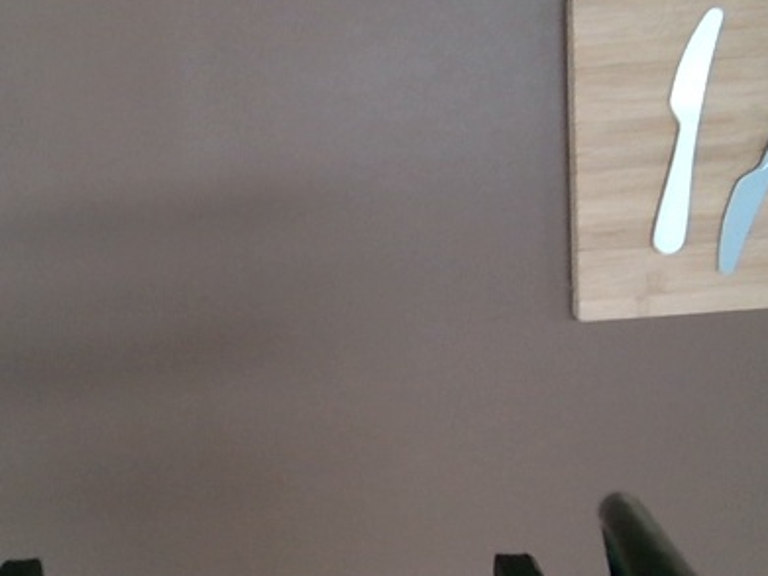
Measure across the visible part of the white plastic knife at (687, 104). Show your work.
True size ≈ 16.9 cm
Endpoints: (663, 253), (703, 14)
Size in the image = √((703 − 663)² + (253 − 14)²) = 242 px
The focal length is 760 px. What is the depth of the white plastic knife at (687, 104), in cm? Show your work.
Distance from the camera = focal length × true size ÷ size in the image = 760 × 16.9 ÷ 242 = 53.1 cm
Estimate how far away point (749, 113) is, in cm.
53.9
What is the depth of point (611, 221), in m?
0.558
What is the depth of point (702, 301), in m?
0.570
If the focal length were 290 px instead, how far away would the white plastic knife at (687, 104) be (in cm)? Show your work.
Distance from the camera = focal length × true size ÷ size in the image = 290 × 16.9 ÷ 242 = 20.3 cm
